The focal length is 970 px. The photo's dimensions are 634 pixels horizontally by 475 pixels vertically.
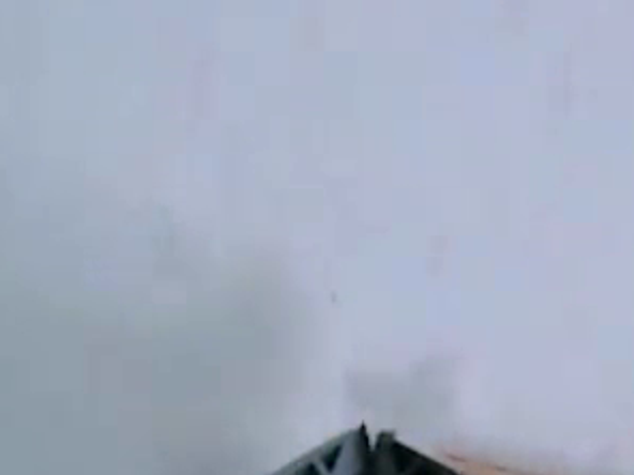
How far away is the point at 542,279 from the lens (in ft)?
0.486

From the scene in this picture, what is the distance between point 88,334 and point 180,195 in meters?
0.024

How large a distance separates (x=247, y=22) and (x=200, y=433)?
0.206ft

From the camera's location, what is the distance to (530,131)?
0.152 metres

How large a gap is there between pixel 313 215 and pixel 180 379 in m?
0.031

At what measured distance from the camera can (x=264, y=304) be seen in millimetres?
146

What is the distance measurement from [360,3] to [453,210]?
0.036 m

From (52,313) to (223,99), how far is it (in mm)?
40

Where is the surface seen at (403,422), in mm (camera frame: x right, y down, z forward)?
(13, 28, 143)

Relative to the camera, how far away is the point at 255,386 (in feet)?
0.470

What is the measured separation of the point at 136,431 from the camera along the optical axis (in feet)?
0.465

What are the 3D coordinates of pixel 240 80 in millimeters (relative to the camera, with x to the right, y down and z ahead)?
(-11, -24, 152)

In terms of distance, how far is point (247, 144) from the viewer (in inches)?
5.90

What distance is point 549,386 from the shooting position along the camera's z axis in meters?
0.145

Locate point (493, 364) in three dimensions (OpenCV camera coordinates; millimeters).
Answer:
(27, 19, 145)

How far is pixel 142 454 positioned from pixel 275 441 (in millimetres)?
19

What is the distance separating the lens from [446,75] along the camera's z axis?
0.153 metres

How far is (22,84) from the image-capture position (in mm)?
150
